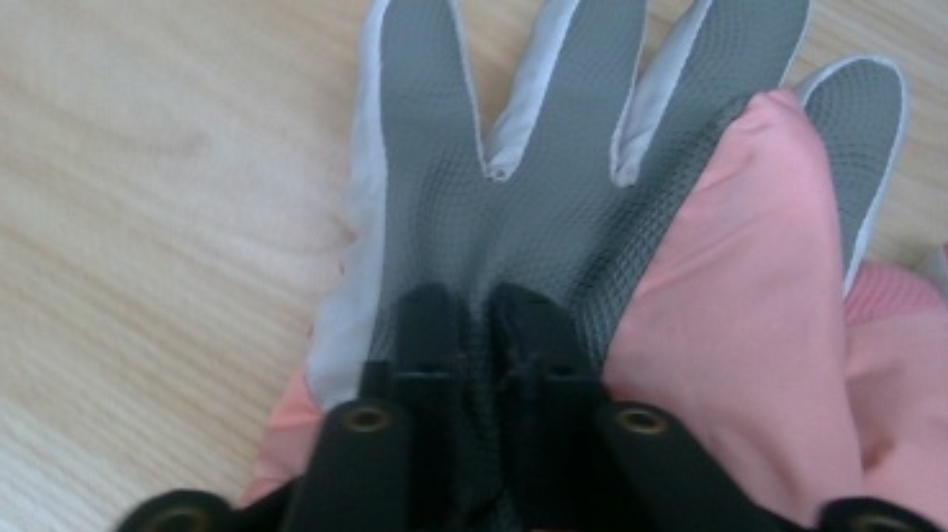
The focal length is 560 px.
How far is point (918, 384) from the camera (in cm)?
9.1
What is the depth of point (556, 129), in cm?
10.9
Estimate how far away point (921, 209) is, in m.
0.15
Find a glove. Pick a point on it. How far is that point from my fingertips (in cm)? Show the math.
Where the fingertips would meet: at (459, 350), depth ≈ 11.2 cm
Glove: at (640, 201), depth ≈ 10.4 cm
Forward = object depth − fingertip depth = 10.4 − 11.2 = -0.8 cm
Right of the fingertips ≈ 3.3 cm
Down from the fingertips ≈ -2.8 cm
Total distance = √(forward² + right² + down²) = √((-0.8)² + 3.3² + (-2.8)²) = 4.4 cm
